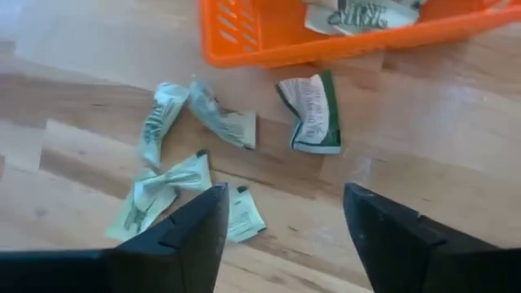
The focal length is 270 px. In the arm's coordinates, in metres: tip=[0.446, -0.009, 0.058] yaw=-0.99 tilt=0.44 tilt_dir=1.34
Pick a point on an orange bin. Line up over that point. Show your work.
Orange bin: pixel (256, 33)
Where the gripper would land: (310, 172)
Offset right in the picture ≈ -0.035 m
Offset up in the picture ≈ 0.089 m
Picture right, in the arm's axes = (cos(yaw), sin(yaw)) = (cos(-0.99), sin(-0.99)) = (0.549, -0.836)
Picture up, in the arm's axes = (-sin(yaw), cos(yaw)) = (0.836, 0.549)
Move = offset right × picture right + offset up × picture up = -0.035 × (0.549, -0.836) + 0.089 × (0.836, 0.549) = (0.055, 0.078) m
Goal = tip + move = (0.446, -0.009) + (0.055, 0.078) = (0.501, 0.069) m
Distance to move = √(0.055² + 0.078²) = 0.095 m
Lined up before moving (within 0.02 m)? 0.095 ≥ 0.02, so no
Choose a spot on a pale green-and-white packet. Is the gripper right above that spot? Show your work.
Pale green-and-white packet: pixel (306, 94)
Where the gripper would land: (310, 172)
Offset right in the picture ≈ -0.003 m
Offset up in the picture ≈ 0.050 m
Picture right, in the arm's axes = (cos(yaw), sin(yaw)) = (cos(-0.99), sin(-0.99)) = (0.549, -0.836)
Picture up, in the arm's axes = (-sin(yaw), cos(yaw)) = (0.836, 0.549)
Move = offset right × picture right + offset up × picture up = -0.003 × (0.549, -0.836) + 0.050 × (0.836, 0.549) = (0.040, 0.030) m
Goal = tip + move = (0.446, -0.009) + (0.040, 0.030) = (0.486, 0.021) m
Distance to move = √(0.040² + 0.030²) = 0.050 m
Lined up (within 0.02 m)? 0.050 ≥ 0.02, so no
